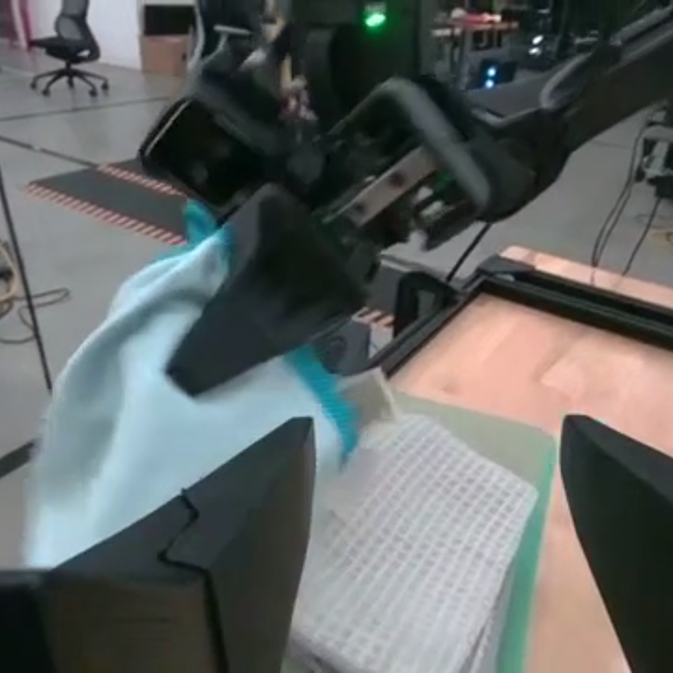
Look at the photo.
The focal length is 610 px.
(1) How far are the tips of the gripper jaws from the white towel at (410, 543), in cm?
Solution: 20.5
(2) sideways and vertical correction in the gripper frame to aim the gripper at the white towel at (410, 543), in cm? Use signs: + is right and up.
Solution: 0.1, -13.9
